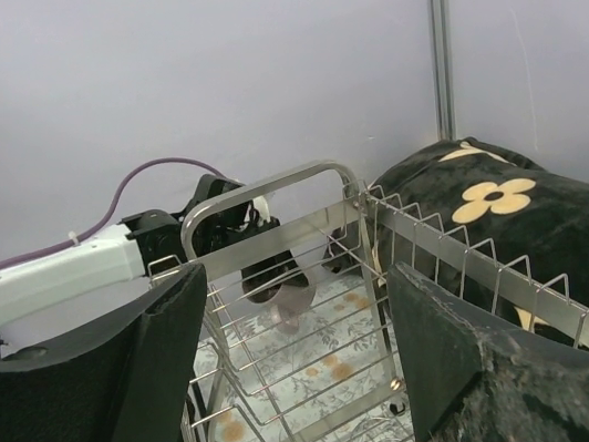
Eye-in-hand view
(1) Which is farther away in this picture, the surface at x=282, y=215 or the surface at x=562, y=244? Answer in a sentence.
Solution: For the surface at x=282, y=215 versus the surface at x=562, y=244, the deeper object is the surface at x=282, y=215.
(2) Range to the surface at x=525, y=165, in m? Answer in a sentence.
Solution: From the lens, the surface at x=525, y=165 is about 0.807 m away.
(3) Which object lies further away from the lens, the surface at x=258, y=258 or the surface at x=475, y=257? Answer in a sentence.
Solution: Seen from the camera, of the surface at x=258, y=258 and the surface at x=475, y=257 the further one is the surface at x=258, y=258.
(4) the depth at the surface at x=256, y=246, in m? Answer in a sentence.
Solution: The surface at x=256, y=246 has a depth from the camera of 0.464 m.
(5) How far is the surface at x=525, y=165 away from the surface at x=562, y=244, in m? Answer in a sentence.
Solution: The Euclidean distance from the surface at x=525, y=165 to the surface at x=562, y=244 measures 0.335 m.
